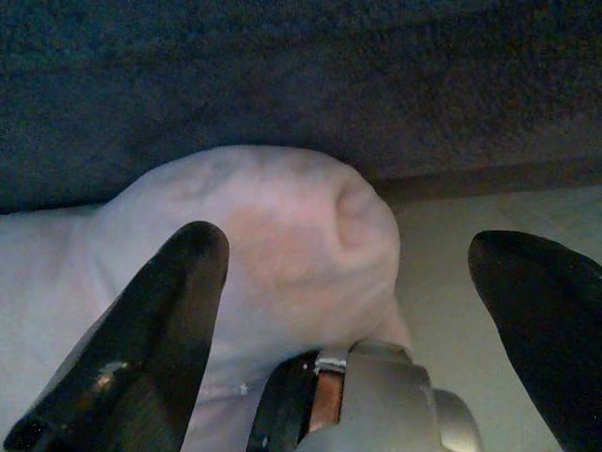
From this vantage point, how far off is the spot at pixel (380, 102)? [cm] 12.3
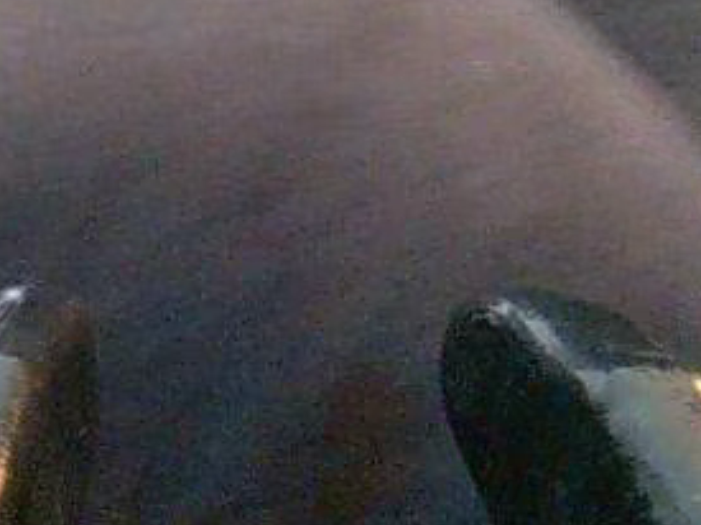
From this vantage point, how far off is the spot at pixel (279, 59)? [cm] 16.5
